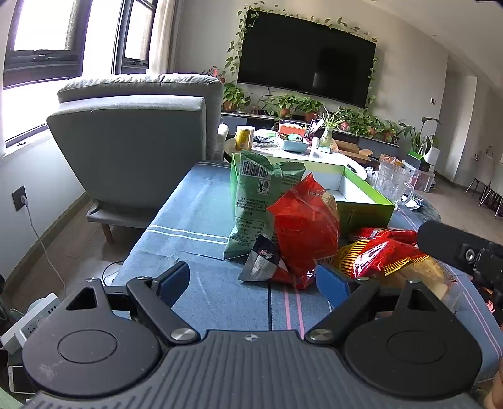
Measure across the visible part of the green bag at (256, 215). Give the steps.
Actual size ≈ 11.8 cm
Opposite edges: (247, 255), (269, 161)
Apparent size = √((269 − 247)² + (255 − 161)²) = 97 px
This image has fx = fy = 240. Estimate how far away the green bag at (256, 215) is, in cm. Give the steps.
Depth = focal length × actual size ÷ apparent size = 240 × 11.8 ÷ 97 = 29.2 cm
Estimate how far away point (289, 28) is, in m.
1.986
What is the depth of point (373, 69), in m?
2.216
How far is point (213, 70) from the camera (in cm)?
211.9
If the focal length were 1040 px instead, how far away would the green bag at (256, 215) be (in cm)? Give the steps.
Depth = focal length × actual size ÷ apparent size = 1040 × 11.8 ÷ 97 = 126.5 cm
